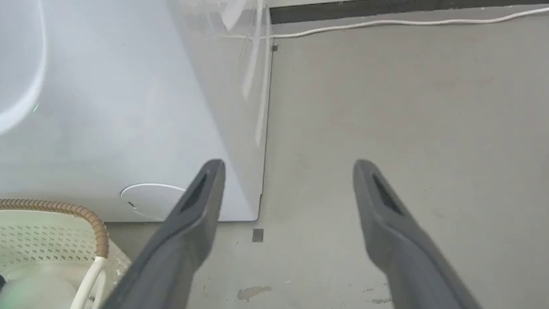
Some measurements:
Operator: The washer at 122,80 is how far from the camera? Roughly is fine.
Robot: That's 25 centimetres.
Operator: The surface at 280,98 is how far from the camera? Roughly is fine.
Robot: That's 65 centimetres.
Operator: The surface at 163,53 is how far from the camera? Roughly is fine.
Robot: That's 23 centimetres.
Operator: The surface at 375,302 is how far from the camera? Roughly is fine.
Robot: That's 42 centimetres.
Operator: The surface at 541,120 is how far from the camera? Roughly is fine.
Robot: That's 54 centimetres.
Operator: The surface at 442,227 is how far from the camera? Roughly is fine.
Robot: That's 46 centimetres.
